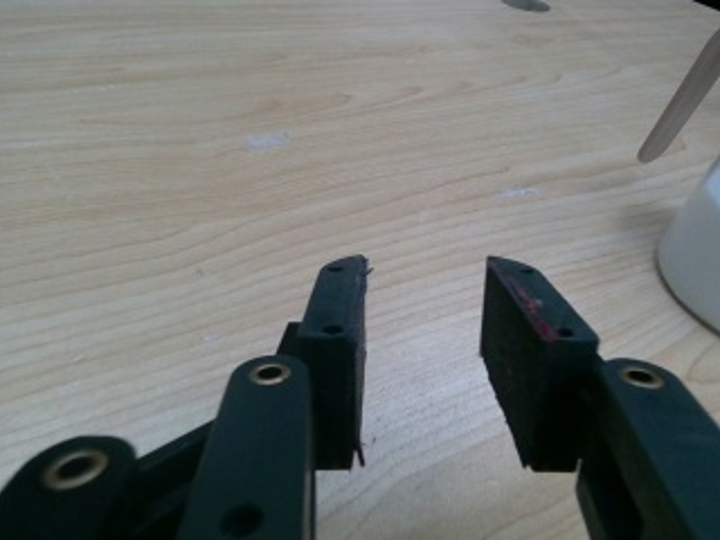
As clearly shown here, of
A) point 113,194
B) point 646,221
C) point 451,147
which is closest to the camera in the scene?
point 113,194

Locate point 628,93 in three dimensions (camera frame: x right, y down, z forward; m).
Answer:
(0.191, -0.125, 0.336)

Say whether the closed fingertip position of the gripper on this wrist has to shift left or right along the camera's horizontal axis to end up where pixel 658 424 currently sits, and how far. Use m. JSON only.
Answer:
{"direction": "right", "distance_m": 0.022}

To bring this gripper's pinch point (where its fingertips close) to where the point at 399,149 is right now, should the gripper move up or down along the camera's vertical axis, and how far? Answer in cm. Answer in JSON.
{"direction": "up", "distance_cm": 6.9}

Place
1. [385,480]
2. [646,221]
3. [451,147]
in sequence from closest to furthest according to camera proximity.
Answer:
[385,480], [646,221], [451,147]

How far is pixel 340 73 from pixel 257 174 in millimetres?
123

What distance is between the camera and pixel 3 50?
0.28 m

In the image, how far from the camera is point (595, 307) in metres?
0.18

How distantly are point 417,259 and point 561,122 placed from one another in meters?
0.16

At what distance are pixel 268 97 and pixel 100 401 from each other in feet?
0.64

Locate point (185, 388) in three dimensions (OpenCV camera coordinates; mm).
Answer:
(-51, 35, 145)

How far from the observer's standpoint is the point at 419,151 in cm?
25.1

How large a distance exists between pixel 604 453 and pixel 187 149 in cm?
21.9

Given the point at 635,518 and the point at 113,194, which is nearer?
the point at 635,518

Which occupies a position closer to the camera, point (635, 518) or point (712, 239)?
point (635, 518)

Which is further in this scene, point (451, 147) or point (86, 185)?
point (451, 147)

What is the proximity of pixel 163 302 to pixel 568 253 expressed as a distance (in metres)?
0.16

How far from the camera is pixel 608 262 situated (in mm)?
203

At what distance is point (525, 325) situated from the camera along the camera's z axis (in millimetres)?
78

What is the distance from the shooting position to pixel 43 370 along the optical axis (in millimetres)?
145

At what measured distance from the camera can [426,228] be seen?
0.21 metres

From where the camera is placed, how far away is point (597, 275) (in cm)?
19.6

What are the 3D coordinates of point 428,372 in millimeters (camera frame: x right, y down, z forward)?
(22, 33, 156)

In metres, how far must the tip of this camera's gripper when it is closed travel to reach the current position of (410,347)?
0.05

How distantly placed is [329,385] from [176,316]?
103 mm

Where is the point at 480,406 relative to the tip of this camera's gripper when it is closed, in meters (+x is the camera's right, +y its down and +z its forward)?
(0.023, 0.034, 0.035)

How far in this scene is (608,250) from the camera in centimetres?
20.8
